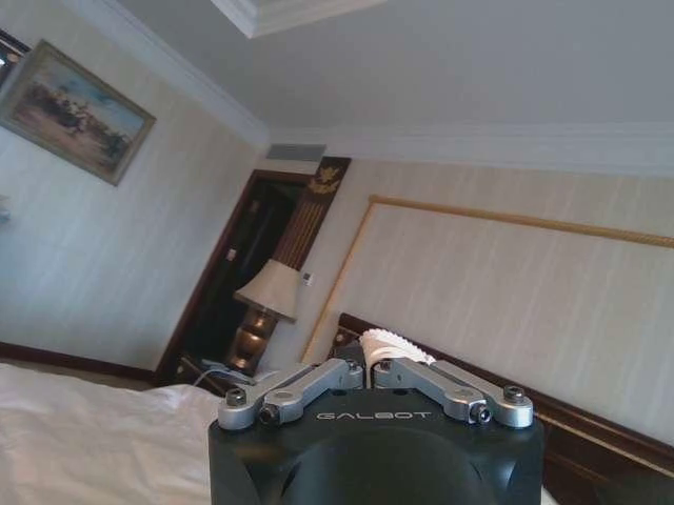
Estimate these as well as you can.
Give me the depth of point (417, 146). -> Approx. 2.747 metres.
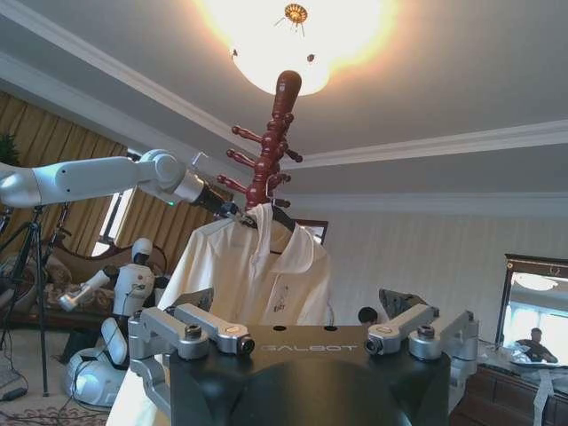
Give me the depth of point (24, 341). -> Approx. 2.899 metres.
